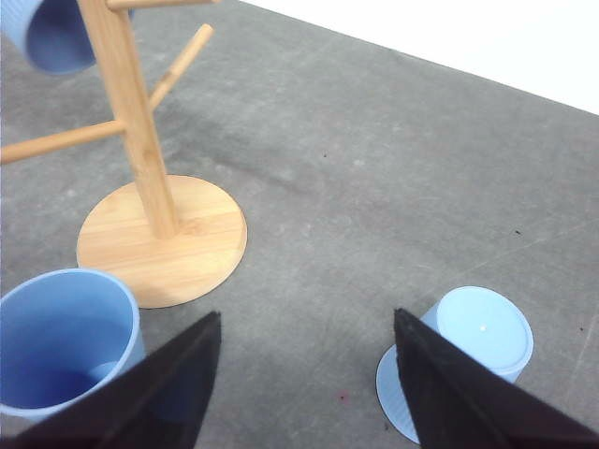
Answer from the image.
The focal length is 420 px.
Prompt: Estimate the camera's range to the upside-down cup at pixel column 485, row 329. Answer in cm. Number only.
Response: 25

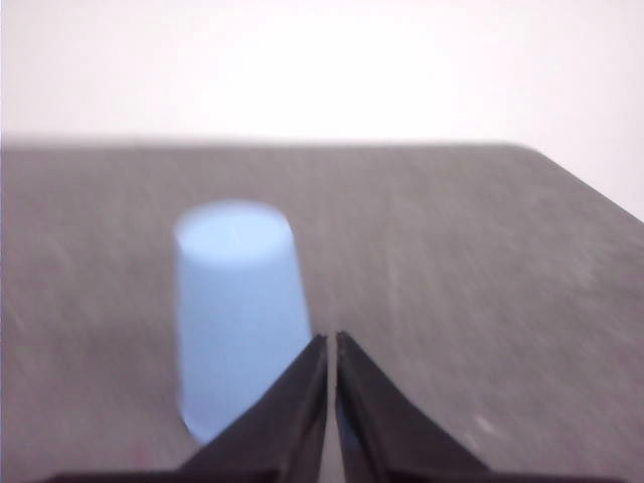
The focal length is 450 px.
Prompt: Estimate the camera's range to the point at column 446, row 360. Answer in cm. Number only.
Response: 31

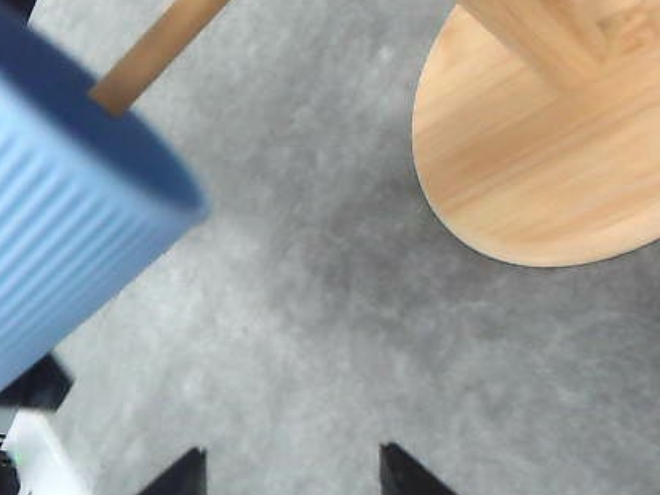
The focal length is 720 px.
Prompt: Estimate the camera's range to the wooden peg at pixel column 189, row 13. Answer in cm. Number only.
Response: 18

